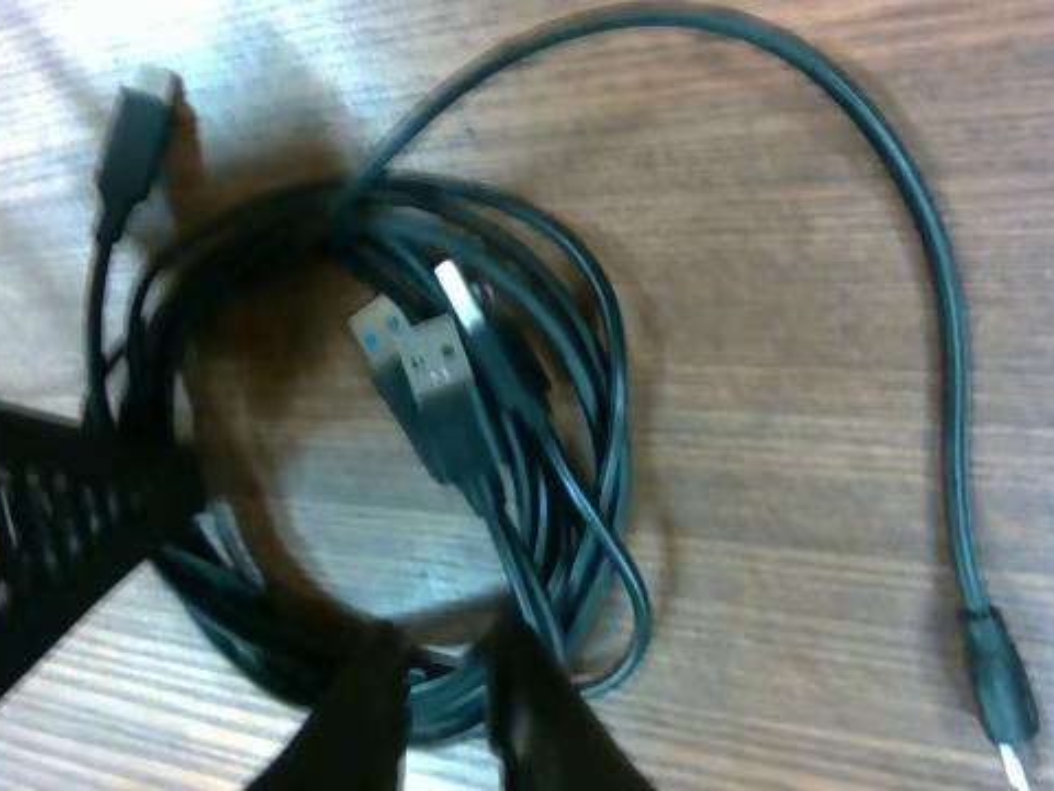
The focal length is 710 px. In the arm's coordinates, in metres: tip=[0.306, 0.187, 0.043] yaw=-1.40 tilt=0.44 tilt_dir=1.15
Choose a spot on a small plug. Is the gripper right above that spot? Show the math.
Small plug: at (1006, 706)
Where the gripper would land: (548, 530)
Gap right in the image ~ 0.079 m
Gap up in the image ~ -0.021 m
Image right, in the arm's axes = (cos(yaw), sin(yaw)) = (cos(-1.40), sin(-1.40)) = (0.170, -0.985)
Image up, in the arm's axes = (-sin(yaw), cos(yaw)) = (0.985, 0.170)
Move = gap right * image right + gap up * image up = 0.079 * (0.170, -0.985) + (-0.021) * (0.985, 0.170) = (-0.007, -0.081) m
New position = tip + move = (0.306, 0.187) + (-0.007, -0.081) = (0.299, 0.106) m
Distance to move = sqrt((-0.007)**2 + (-0.081)**2) = 0.081 m
Lined up (within 0.02 m)? 0.081 >= 0.02, so no
